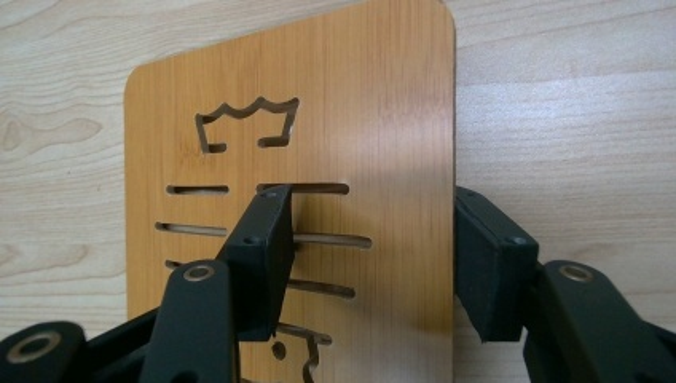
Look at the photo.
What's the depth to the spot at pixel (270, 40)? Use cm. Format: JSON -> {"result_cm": 11.1}
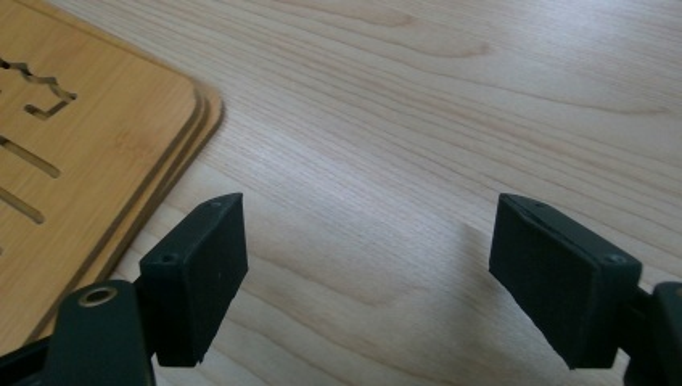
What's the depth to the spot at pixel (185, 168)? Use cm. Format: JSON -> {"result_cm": 12.9}
